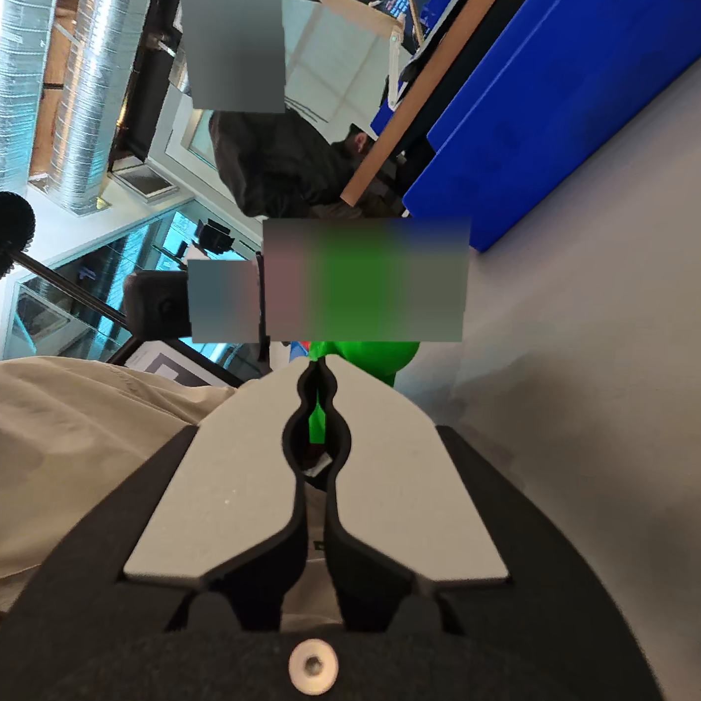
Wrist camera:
How far away from the viewer does pixel (636, 307) sit? Answer in centimetres. Reply in plain English. 21.7 centimetres from the camera.
Checking: how far is pixel (488, 422) from my camera right now? Answer in centimetres. Reply in plain English. Its depth is about 25.7 centimetres.
Quick one: depth of pixel (100, 597)? Answer in centimetres. Reply in plain English. The camera is 5.3 centimetres from pixel (100, 597).
